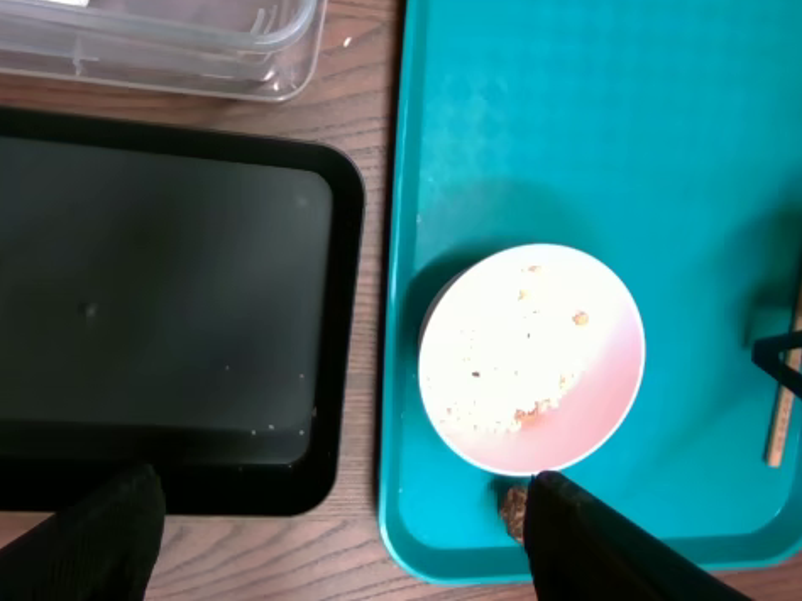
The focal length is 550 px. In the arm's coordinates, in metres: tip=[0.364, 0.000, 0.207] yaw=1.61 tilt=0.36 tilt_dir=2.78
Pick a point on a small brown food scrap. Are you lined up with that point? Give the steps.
Small brown food scrap: at (511, 507)
Going straight down, the gripper lands at: (289, 312)
Gap right in the image ≈ 0.129 m
Gap up in the image ≈ -0.115 m
Image right, in the arm's axes = (cos(yaw), sin(yaw)) = (cos(1.61), sin(1.61)) = (-0.039, 0.999)
Image up, in the arm's axes = (-sin(yaw), cos(yaw)) = (-0.999, -0.039)
Move = gap right × image right + gap up × image up = 0.129 × (-0.039, 0.999) + (-0.115) × (-0.999, -0.039) = (0.110, 0.133) m
Goal = tip + move = (0.364, 0.000) + (0.110, 0.133) = (0.474, 0.133) m
Length of the move = √(0.110² + 0.133²) = 0.173 m
Lined up (within 0.02 m)? 0.173 ≥ 0.02, so no
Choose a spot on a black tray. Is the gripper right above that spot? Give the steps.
Black tray: at (87, 270)
Going straight down, the gripper lands at: (289, 312)
Gap right in the image ≈ -0.104 m
Gap up in the image ≈ 0.023 m
Image right, in the arm's axes = (cos(yaw), sin(yaw)) = (cos(1.61), sin(1.61)) = (-0.039, 0.999)
Image up, in the arm's axes = (-sin(yaw), cos(yaw)) = (-0.999, -0.039)
Move = gap right × image right + gap up × image up = -0.104 × (-0.039, 0.999) + 0.023 × (-0.999, -0.039) = (-0.019, -0.105) m
Goal = tip + move = (0.364, 0.000) + (-0.019, -0.105) = (0.345, -0.105) m
Length of the move = √((-0.019)² + (-0.105)²) = 0.107 m
Lined up (within 0.02 m)? 0.107 ≥ 0.02, so no
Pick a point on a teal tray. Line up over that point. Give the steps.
Teal tray: at (618, 115)
Going straight down, the gripper lands at: (289, 312)
Gap right in the image ≈ 0.188 m
Gap up in the image ≈ 0.112 m
Image right, in the arm's axes = (cos(yaw), sin(yaw)) = (cos(1.61), sin(1.61)) = (-0.039, 0.999)
Image up, in the arm's axes = (-sin(yaw), cos(yaw)) = (-0.999, -0.039)
Move = gap right × image right + gap up × image up = 0.188 × (-0.039, 0.999) + 0.112 × (-0.999, -0.039) = (-0.119, 0.183) m
Goal = tip + move = (0.364, 0.000) + (-0.119, 0.183) = (0.245, 0.183) m
Length of the move = √((-0.119)² + 0.183²) = 0.218 m
Lined up before moving (within 0.02 m)? 0.218 ≥ 0.02, so no
